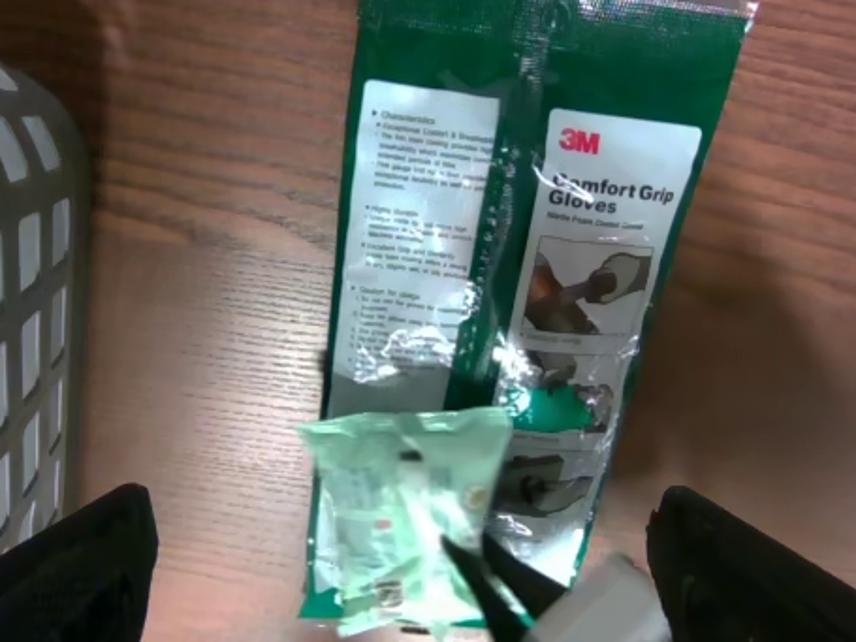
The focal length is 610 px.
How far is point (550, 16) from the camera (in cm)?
22.0
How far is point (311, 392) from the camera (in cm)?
27.9
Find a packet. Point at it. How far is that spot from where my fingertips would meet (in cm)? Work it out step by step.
Where the fingertips would meet: pixel (388, 520), depth ~ 9.5 cm
Packet: pixel (540, 83), depth ~ 22.5 cm
Ahead = object depth - fingertip depth = 22.5 - 9.5 = 13.0 cm
Right of the fingertips ~ 5.5 cm
Down from the fingertips ~ -11.5 cm
Total distance = sqrt(ahead**2 + right**2 + down**2) = sqrt(13.0**2 + 5.5**2 + (-11.5)**2) = 18.2 cm
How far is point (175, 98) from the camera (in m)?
0.233
